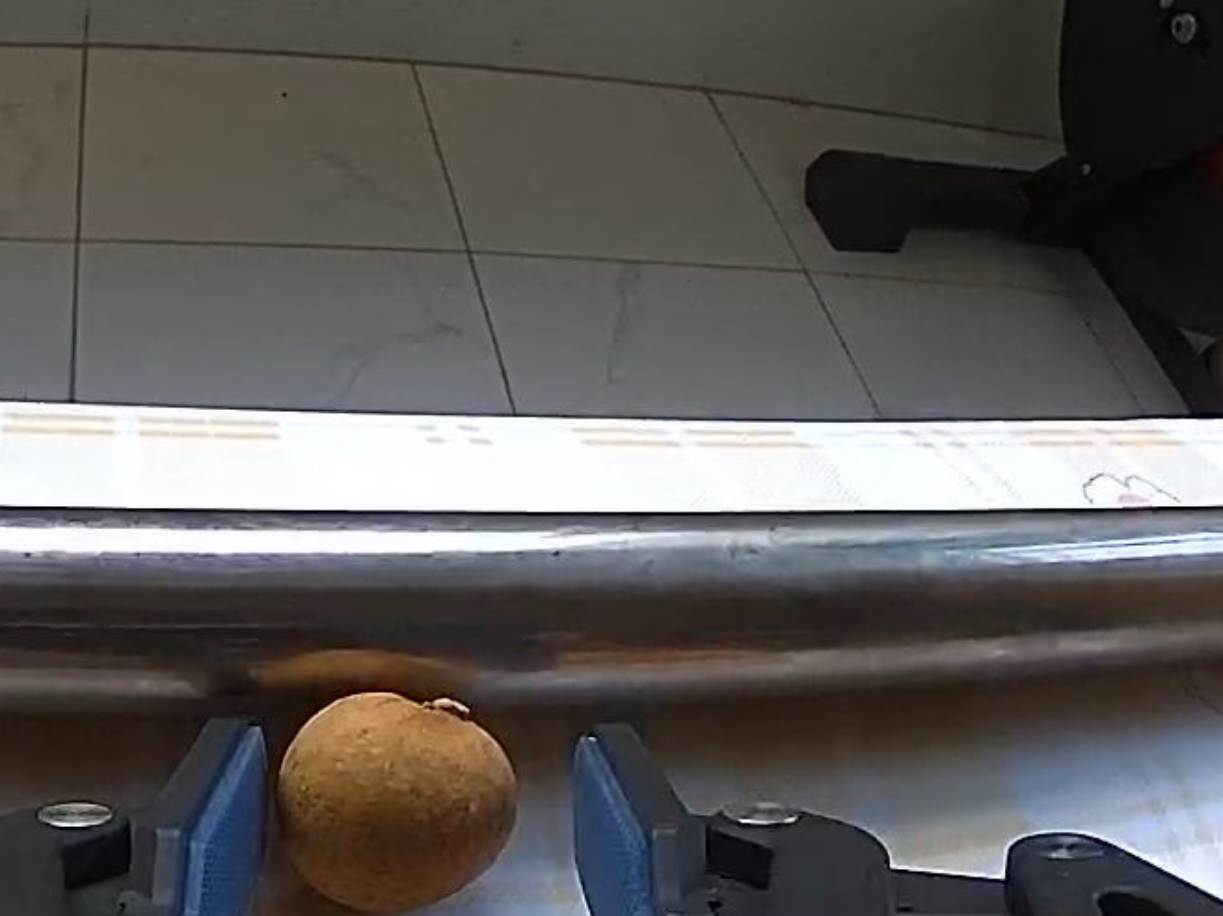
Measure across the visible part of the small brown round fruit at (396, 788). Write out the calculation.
True size: about 2.6 cm
Edges: (396, 695), (396, 911)
Apparent size = 911 - 695 = 216 px
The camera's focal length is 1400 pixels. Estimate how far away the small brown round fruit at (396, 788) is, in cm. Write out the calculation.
Distance from the camera = focal length * true size / apparent size = 1400 * 2.6 / 216 = 16.9 cm
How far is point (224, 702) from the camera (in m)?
0.173
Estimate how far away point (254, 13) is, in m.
1.184
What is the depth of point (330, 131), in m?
1.151
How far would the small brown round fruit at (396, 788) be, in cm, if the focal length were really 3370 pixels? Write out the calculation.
Distance from the camera = focal length * true size / apparent size = 3370 * 2.6 / 216 = 40.6 cm
